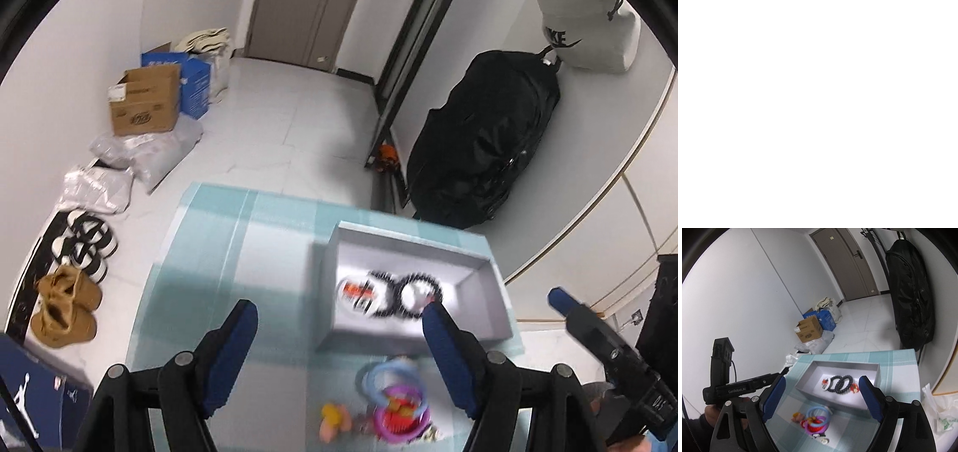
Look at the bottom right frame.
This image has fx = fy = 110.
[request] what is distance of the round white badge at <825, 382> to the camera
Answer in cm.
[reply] Around 27.6 cm.
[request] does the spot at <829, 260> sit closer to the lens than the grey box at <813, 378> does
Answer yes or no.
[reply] No.
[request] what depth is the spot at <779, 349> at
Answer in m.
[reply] Around 1.138 m.
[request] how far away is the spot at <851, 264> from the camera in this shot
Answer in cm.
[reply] Around 170.8 cm.
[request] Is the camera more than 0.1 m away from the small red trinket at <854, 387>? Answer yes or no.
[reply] Yes.
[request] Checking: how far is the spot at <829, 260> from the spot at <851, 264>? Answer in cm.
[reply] Around 52.8 cm.
